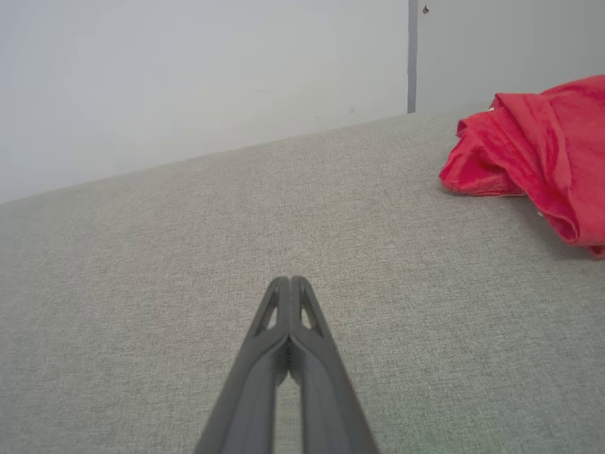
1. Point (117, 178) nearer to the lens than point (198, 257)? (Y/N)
N.
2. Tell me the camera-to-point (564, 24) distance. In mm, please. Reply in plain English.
I'd say 610mm.
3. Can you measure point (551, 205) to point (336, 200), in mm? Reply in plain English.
145mm
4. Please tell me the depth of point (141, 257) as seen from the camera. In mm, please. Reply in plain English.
265mm from the camera.
